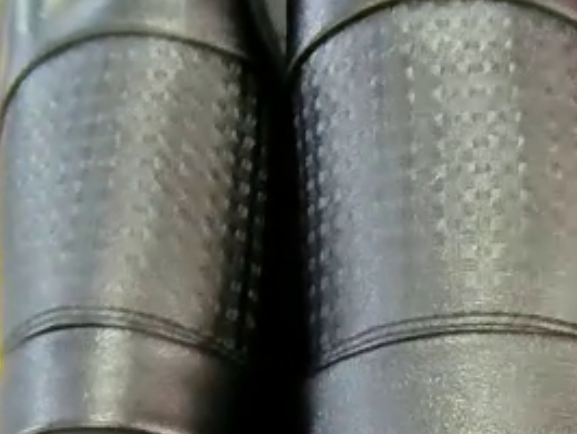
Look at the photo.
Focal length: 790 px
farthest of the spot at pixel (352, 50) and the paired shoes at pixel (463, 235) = The spot at pixel (352, 50).
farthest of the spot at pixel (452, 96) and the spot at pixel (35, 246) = The spot at pixel (35, 246).
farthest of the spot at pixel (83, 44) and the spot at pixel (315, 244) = The spot at pixel (83, 44).
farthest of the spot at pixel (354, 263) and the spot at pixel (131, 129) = The spot at pixel (131, 129).
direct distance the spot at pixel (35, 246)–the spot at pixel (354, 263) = 7.4 cm.
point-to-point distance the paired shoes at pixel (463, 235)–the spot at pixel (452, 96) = 2.9 cm.
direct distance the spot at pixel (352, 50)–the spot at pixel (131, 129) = 5.3 cm.
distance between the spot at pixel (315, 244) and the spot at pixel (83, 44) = 8.0 cm.
